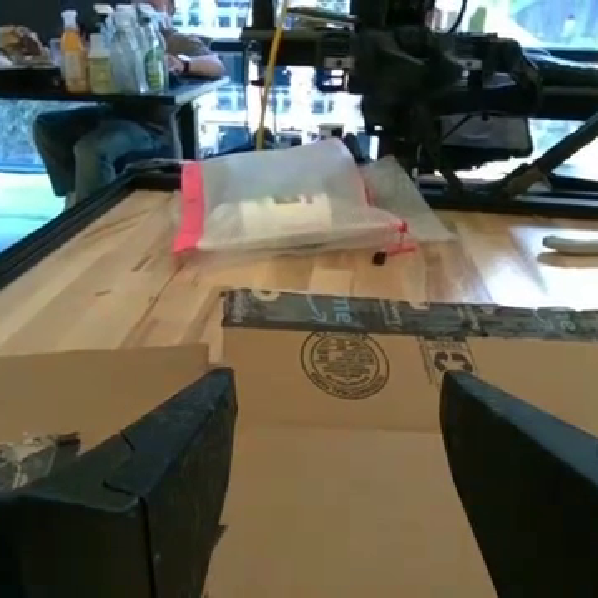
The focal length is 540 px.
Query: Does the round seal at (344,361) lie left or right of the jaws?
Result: Right.
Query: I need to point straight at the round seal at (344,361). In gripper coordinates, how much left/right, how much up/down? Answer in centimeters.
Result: Right 3.0 centimeters / down 8.4 centimeters.
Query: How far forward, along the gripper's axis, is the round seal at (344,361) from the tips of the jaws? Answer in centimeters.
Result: 19.0 centimeters.
